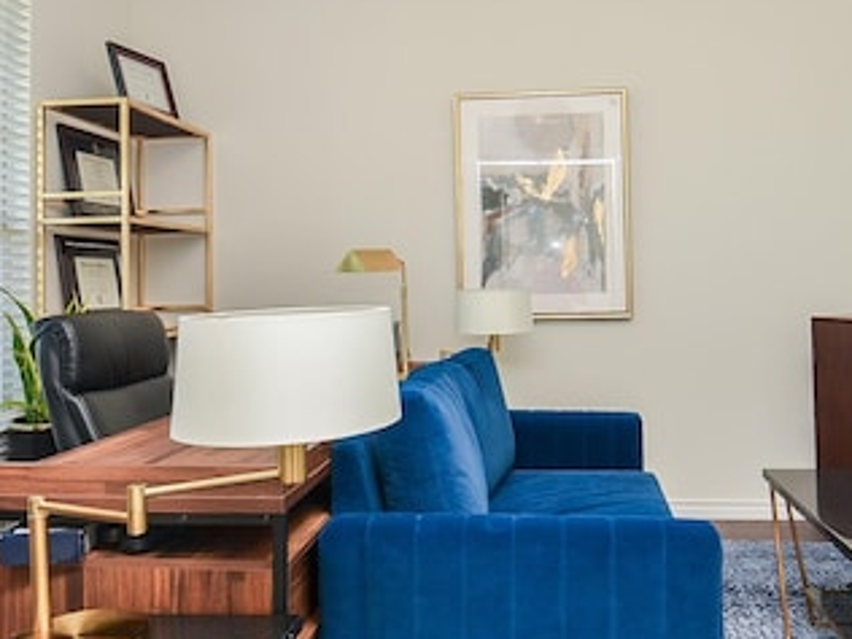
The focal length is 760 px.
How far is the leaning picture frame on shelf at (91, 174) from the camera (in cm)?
310.4
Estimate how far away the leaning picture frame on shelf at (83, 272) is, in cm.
310.0
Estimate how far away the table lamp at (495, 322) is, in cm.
299.4
